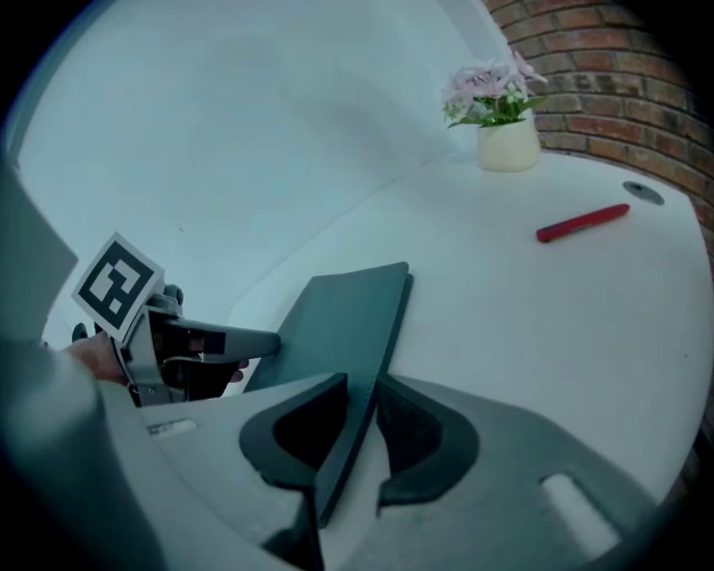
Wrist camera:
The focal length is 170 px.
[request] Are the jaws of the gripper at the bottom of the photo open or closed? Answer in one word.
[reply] Open
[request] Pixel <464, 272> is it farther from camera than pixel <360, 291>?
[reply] no
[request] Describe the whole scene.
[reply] A white table holds a pot of pale pink flowers and a red pen-like object, with bricks behind it. In the foreground, a dark, flat, notebook-like object sits between the jaws of a gripper. On the left, a second gripper-like device with a black-and-white square tag reaches toward the same object, with part of a hand visible near it.
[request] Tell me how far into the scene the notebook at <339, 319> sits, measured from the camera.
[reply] 15.7cm
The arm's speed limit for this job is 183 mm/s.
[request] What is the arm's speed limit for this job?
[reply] 183 mm/s
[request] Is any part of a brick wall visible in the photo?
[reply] Yes, part of a brick wall is visible at the upper right.
